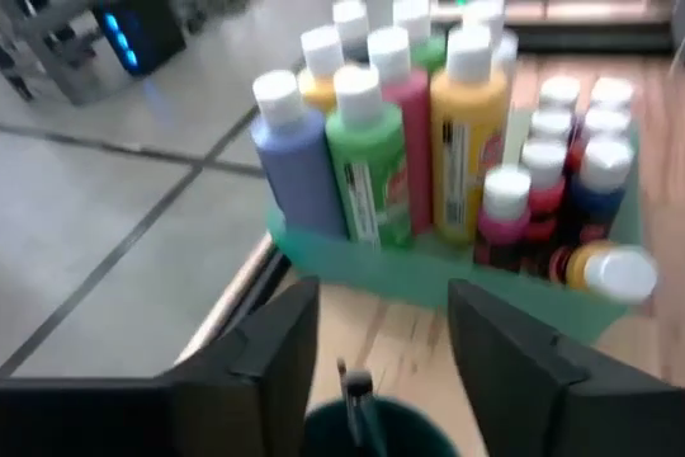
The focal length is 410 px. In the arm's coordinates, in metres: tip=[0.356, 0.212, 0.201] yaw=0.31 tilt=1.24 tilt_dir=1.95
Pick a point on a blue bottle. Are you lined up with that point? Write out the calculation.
Blue bottle: pixel (288, 135)
Going straight down, the gripper lands at: (415, 438)
Error right in the picture ≈ -0.054 m
Error up in the picture ≈ 0.162 m
Picture right, in the arm's axes = (cos(yaw), sin(yaw)) = (cos(0.31), sin(0.31)) = (0.952, 0.305)
Picture up, in the arm's axes = (-sin(yaw), cos(yaw)) = (-0.305, 0.952)
Move = error right * picture right + error up * picture up = -0.054 * (0.952, 0.305) + 0.162 * (-0.305, 0.952) = (-0.101, 0.138) m
Target = tip + move = (0.356, 0.212) + (-0.101, 0.138) = (0.255, 0.350) m
Length of the move = sqrt((-0.101)^2 + 0.138^2) = 0.171 m
Lined up (within 0.02 m)? 0.171 >= 0.02, so no
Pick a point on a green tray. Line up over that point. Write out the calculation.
Green tray: pixel (406, 274)
Going straight down, the gripper lands at: (415, 438)
Error right in the picture ≈ 0.004 m
Error up in the picture ≈ 0.131 m
Picture right, in the arm's axes = (cos(yaw), sin(yaw)) = (cos(0.31), sin(0.31)) = (0.952, 0.305)
Picture up, in the arm's axes = (-sin(yaw), cos(yaw)) = (-0.305, 0.952)
Move = error right * picture right + error up * picture up = 0.004 * (0.952, 0.305) + 0.131 * (-0.305, 0.952) = (-0.036, 0.126) m
Target = tip + move = (0.356, 0.212) + (-0.036, 0.126) = (0.320, 0.338) m
Length of the move = sqrt((-0.036)^2 + 0.126^2) = 0.131 m
Lined up already (within 0.02 m)? 0.131 >= 0.02, so no
